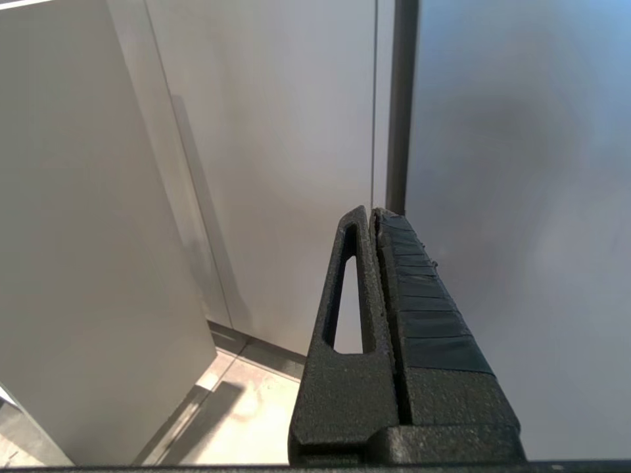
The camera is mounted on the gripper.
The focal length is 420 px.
(1) Camera distance of the spot at pixel column 376, row 43?
Solution: 0.451m, roughly.
(2) Depth comparison between the spot at pixel column 102, row 219 and the spot at pixel column 266, row 247: which is farther?
Solution: That would be the spot at pixel column 266, row 247.
(3) Camera-to-spot at pixel column 205, row 396 range?
Solution: 0.933m or so.
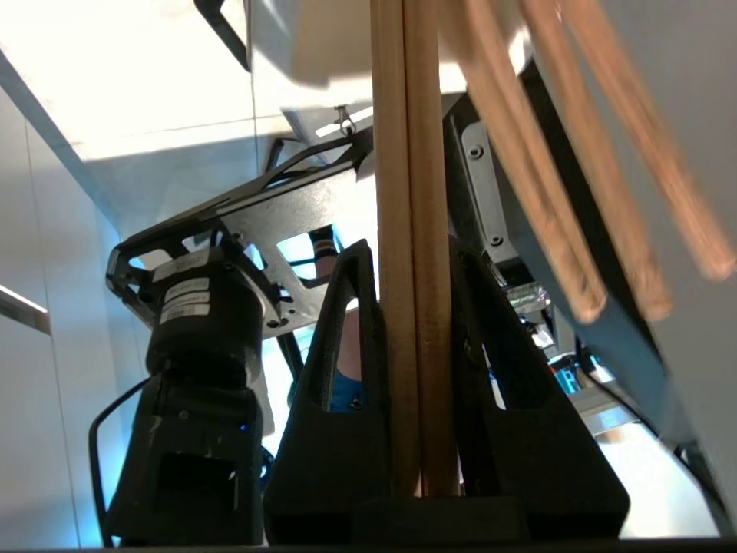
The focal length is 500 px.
(4) Camera distance of the spot at pixel column 4, row 221?
Solution: 0.625m, roughly.
(5) Depth comparison between the spot at pixel column 82, row 23 and the spot at pixel column 242, row 312: which is farther?
Solution: That would be the spot at pixel column 82, row 23.
(6) Camera-to-spot at pixel column 331, row 163 range?
Solution: 0.364m or so.
